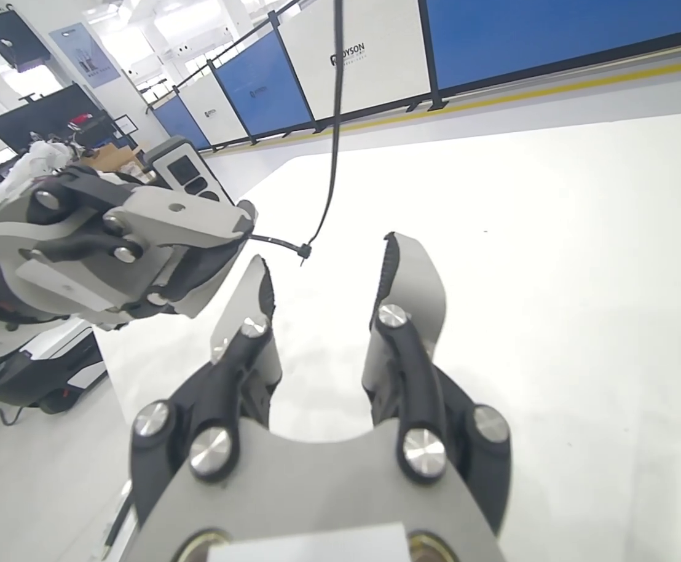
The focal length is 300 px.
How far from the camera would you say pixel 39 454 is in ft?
4.187

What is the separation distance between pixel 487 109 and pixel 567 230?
2001mm

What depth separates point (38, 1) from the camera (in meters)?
2.894

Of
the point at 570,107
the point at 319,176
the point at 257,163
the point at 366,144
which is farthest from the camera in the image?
the point at 257,163

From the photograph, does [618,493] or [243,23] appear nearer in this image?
[618,493]

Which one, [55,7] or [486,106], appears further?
[55,7]

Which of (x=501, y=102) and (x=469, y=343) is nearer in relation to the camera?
(x=469, y=343)

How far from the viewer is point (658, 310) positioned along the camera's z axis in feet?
0.625

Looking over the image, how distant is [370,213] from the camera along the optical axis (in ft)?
1.289

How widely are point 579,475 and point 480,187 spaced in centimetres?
29.2

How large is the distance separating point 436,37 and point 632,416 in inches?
98.01

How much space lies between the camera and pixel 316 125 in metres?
2.928

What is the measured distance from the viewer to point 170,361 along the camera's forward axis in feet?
1.088

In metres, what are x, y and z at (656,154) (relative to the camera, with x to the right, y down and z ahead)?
(0.309, -0.125, 0.275)

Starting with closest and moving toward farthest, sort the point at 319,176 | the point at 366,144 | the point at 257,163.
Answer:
the point at 319,176 → the point at 366,144 → the point at 257,163

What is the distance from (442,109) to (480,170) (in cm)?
208.2

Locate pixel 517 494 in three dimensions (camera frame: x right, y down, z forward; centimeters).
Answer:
(9.2, 11.0, 15.6)

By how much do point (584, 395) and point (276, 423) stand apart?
20.9 centimetres

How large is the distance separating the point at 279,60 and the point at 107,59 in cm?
300.8

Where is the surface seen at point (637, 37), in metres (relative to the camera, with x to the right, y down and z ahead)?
(1.536, -1.266, 1.396)

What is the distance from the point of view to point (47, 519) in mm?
1055

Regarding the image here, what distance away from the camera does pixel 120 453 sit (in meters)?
1.109

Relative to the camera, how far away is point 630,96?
1320 mm
